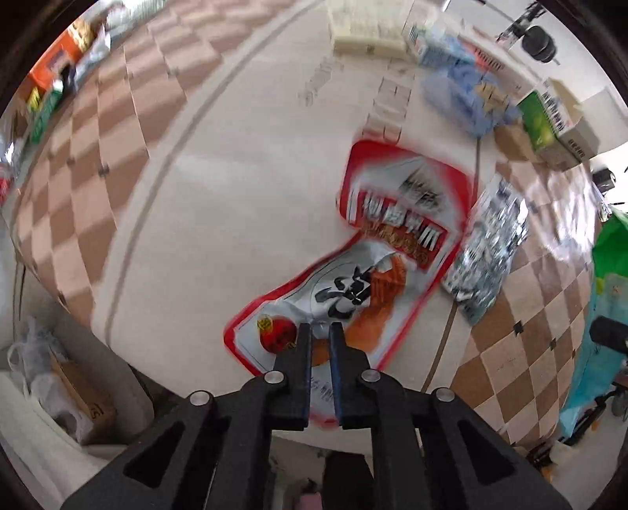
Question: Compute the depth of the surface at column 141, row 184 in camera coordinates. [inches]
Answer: 7.1 inches

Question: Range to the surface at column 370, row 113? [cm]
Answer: 20.1 centimetres

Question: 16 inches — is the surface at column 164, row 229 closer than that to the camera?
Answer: yes

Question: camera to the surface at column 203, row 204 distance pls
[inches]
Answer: 7.2 inches

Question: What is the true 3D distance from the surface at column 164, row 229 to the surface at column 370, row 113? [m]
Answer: 0.221 metres

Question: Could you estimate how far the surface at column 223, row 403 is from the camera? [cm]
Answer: 6.2 centimetres

